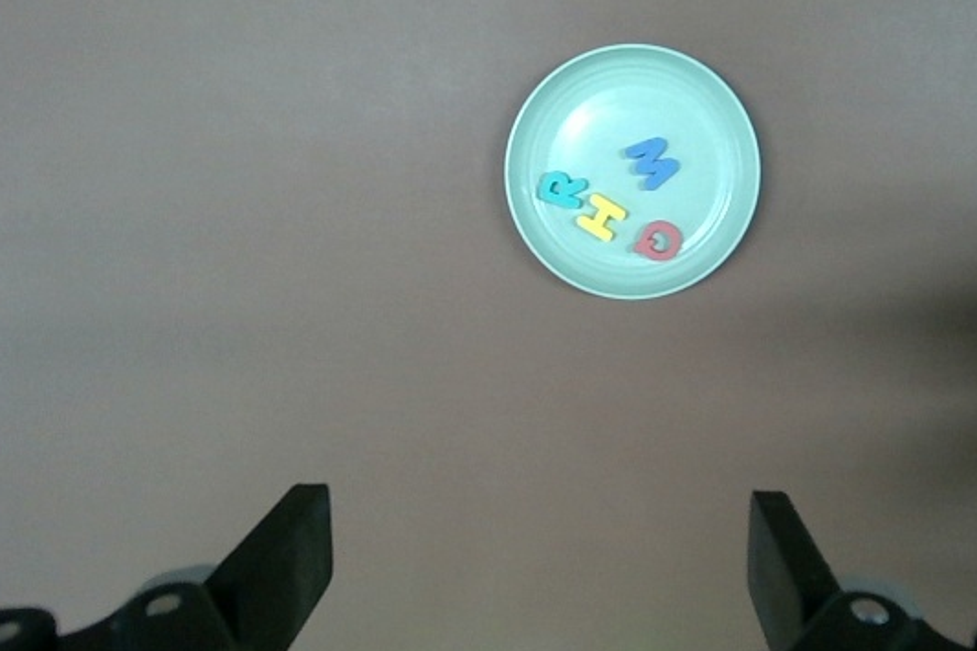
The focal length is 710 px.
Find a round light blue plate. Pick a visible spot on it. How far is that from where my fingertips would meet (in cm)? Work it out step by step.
Where the fingertips would meet: at (542, 526), depth: about 16.4 cm
Round light blue plate: at (631, 125), depth: about 57.1 cm
Ahead = object depth - fingertip depth = 57.1 - 16.4 = 40.7 cm
Right of the fingertips: about 4.6 cm
Down from the fingertips: about -16.8 cm
Straight-line distance = sqrt(ahead^2 + right^2 + down^2) = sqrt(40.7^2 + 4.6^2 + (-16.8)^2) = 44.3 cm
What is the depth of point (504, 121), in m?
0.58
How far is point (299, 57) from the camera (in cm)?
58.3
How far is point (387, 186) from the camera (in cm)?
59.8
